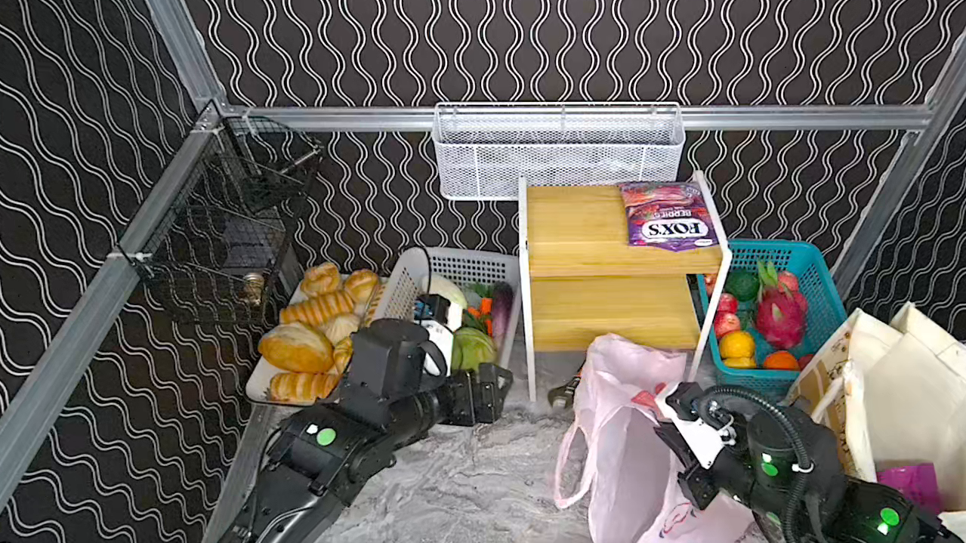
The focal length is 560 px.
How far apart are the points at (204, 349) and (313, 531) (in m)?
0.600
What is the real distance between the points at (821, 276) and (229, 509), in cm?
117.2
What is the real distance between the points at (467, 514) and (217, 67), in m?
0.820
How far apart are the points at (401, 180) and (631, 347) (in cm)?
55.8
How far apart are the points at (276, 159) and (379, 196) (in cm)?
18.8
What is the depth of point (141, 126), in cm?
77.7
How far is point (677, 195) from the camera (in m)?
0.846
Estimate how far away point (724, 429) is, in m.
0.557
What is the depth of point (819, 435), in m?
0.483
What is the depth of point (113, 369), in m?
0.736
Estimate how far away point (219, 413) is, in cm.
97.2
